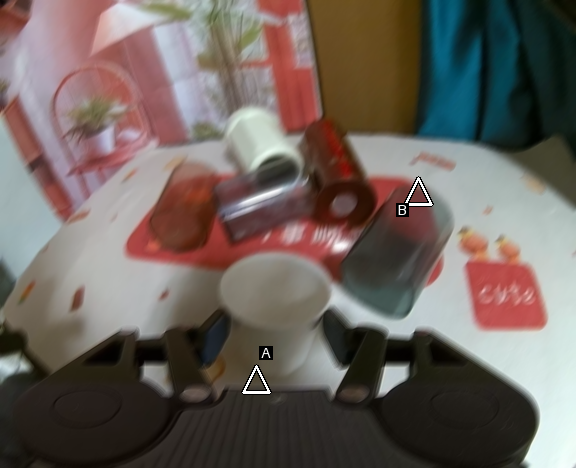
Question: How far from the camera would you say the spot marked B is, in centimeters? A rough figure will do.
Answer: 22 cm

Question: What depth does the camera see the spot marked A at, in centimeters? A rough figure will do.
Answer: 18 cm

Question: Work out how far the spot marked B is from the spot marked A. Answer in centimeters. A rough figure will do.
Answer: 21 cm

